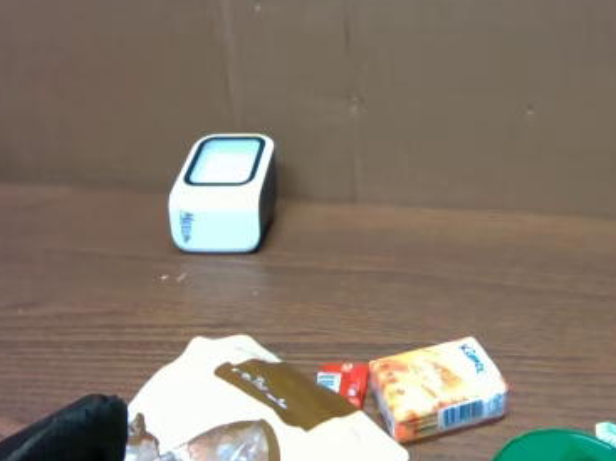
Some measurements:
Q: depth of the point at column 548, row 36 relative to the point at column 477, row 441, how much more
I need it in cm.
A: ~19.2 cm
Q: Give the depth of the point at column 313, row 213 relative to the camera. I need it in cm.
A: ~63.5 cm
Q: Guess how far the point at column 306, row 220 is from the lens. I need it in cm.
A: ~61.7 cm
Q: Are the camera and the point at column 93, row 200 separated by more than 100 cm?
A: no
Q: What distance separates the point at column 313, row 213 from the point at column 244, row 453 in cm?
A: ~37.5 cm
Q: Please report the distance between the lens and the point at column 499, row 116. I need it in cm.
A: ~55.3 cm
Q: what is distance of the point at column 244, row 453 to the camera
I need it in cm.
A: ~28.7 cm
